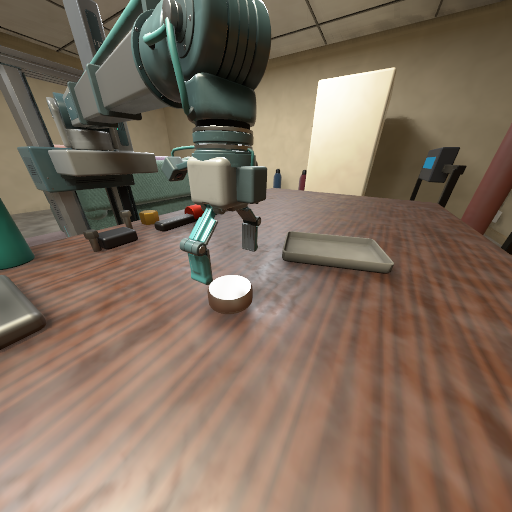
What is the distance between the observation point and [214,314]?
0.269m

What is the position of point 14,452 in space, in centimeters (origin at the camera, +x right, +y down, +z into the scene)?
(-18.2, 14.8, 14.1)

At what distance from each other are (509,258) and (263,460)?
68.8 cm

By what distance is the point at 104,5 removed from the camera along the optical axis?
2391mm

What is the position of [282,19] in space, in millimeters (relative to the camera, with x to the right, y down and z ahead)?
(365, -3254, 2571)

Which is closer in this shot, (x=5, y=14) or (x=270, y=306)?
(x=270, y=306)

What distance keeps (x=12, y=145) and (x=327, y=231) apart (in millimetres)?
5574

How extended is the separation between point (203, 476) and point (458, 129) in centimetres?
448.3

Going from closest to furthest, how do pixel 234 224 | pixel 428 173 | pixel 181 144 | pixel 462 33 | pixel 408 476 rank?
pixel 408 476
pixel 234 224
pixel 428 173
pixel 462 33
pixel 181 144

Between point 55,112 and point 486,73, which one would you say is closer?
point 55,112

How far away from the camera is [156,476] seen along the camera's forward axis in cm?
13.1

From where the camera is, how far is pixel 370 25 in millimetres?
2653

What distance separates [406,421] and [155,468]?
205mm

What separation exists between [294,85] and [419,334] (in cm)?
472.7

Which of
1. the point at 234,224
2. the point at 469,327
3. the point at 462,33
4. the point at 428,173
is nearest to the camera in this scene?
the point at 469,327

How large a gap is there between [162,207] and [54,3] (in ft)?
9.296

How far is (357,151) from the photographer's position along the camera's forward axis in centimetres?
232.3

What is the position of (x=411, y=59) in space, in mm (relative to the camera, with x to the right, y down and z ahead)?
(2267, -2865, 2725)

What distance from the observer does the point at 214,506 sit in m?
0.120

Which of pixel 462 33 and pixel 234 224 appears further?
pixel 462 33

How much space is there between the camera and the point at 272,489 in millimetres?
127

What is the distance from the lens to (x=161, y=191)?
94.14 inches

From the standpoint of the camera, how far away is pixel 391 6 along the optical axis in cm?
232.3
